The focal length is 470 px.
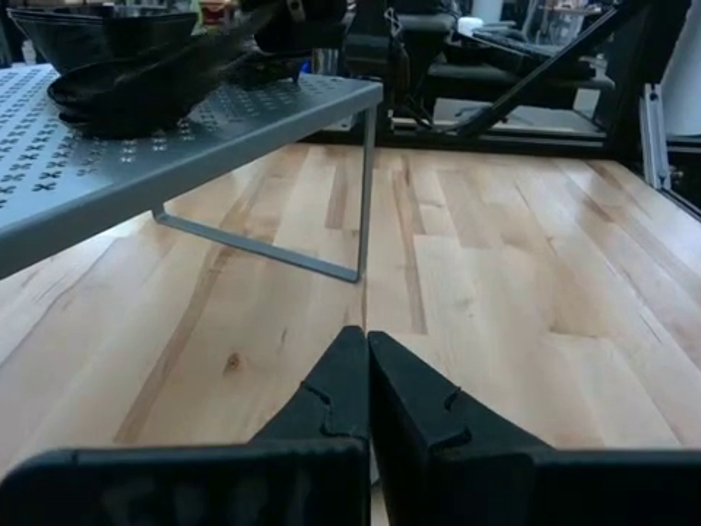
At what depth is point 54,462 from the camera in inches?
1.34

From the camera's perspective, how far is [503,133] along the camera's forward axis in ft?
2.315

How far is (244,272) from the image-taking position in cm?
40.8

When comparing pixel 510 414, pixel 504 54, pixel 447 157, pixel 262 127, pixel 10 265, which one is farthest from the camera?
pixel 504 54

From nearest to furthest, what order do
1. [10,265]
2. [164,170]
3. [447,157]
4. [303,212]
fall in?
[10,265] → [164,170] → [303,212] → [447,157]

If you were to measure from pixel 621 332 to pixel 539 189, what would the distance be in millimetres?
273

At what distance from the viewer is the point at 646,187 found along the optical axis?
23.98 inches

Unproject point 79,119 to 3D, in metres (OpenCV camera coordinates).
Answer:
(-0.115, -0.061, 0.195)

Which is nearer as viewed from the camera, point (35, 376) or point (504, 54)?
point (35, 376)

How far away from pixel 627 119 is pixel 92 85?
0.689 meters

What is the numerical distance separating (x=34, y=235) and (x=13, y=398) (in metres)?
0.204

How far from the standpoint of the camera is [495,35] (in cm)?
97.5

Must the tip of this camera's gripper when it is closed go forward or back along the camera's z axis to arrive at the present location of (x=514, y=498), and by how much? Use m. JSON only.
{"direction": "back", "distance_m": 0.067}

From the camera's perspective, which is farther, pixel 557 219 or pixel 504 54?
pixel 504 54

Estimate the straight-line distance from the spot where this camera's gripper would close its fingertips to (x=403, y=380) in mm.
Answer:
31

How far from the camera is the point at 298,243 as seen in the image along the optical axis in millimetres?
456

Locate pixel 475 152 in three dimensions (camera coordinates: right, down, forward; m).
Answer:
(0.179, -0.159, 0.693)

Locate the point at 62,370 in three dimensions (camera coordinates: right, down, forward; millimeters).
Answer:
(-187, 69, 295)

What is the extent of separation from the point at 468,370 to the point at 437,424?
0.872 ft

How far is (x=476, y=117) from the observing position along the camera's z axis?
69.9 centimetres

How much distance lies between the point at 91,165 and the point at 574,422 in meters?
0.285

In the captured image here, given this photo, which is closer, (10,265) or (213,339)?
(10,265)

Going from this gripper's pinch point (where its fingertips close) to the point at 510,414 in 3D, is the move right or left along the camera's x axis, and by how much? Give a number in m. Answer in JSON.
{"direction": "right", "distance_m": 0.090}

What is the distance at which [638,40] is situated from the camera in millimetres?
629

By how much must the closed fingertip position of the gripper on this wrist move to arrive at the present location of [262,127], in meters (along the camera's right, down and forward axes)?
(-0.046, -0.083, 0.109)

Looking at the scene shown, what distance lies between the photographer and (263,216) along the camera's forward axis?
0.497 meters

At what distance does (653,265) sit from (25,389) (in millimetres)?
514
